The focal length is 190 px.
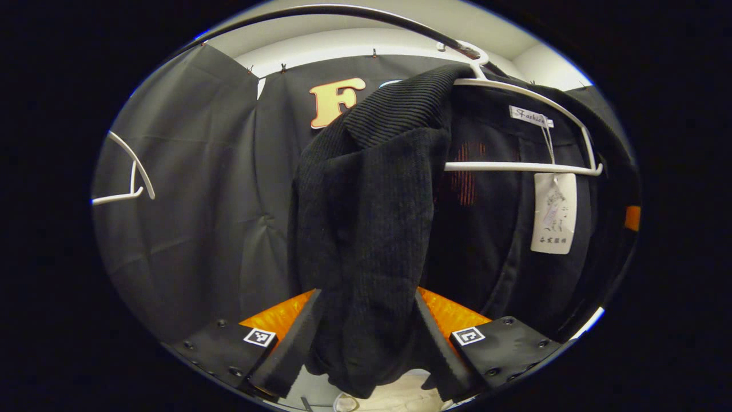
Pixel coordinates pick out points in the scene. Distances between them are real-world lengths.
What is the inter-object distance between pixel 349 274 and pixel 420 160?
0.315 feet

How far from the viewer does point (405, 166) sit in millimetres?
99

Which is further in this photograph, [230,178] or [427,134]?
[230,178]

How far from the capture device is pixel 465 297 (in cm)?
12.7

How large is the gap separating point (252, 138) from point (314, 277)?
0.737 meters

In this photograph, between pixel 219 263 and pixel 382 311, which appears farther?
pixel 219 263

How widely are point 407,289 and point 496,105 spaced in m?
0.188

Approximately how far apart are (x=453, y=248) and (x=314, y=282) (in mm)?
113

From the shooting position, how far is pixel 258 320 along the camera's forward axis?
0.252ft

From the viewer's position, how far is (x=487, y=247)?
120 mm

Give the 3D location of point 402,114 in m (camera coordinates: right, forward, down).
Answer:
(0.025, 0.103, -0.070)

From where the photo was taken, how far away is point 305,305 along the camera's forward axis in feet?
0.342

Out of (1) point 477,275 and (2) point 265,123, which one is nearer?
(1) point 477,275

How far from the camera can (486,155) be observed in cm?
11.9

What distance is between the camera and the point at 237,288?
478 mm

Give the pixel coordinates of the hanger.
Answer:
[526, 167]

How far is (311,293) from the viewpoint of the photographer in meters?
0.120

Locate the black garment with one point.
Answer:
(366, 229)

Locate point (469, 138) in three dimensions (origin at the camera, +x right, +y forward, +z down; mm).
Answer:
(87, 123, -66)
